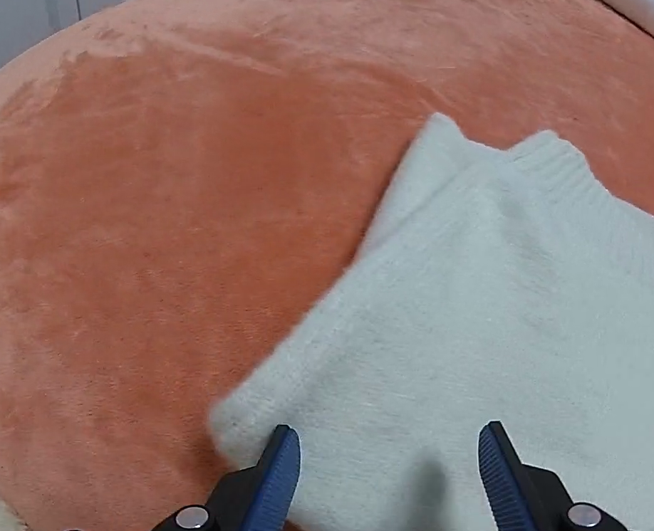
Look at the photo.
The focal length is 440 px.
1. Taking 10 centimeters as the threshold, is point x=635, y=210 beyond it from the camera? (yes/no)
yes
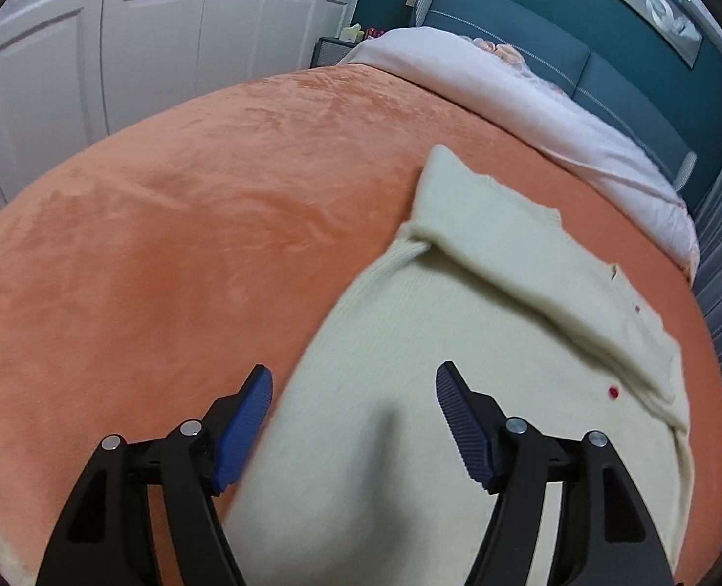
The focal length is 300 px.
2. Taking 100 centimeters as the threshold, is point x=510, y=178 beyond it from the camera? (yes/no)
no
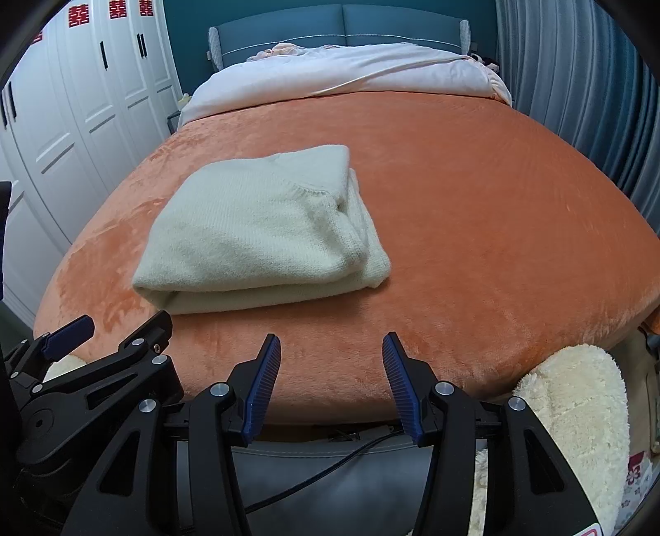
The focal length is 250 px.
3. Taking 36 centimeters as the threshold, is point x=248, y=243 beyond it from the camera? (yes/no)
no
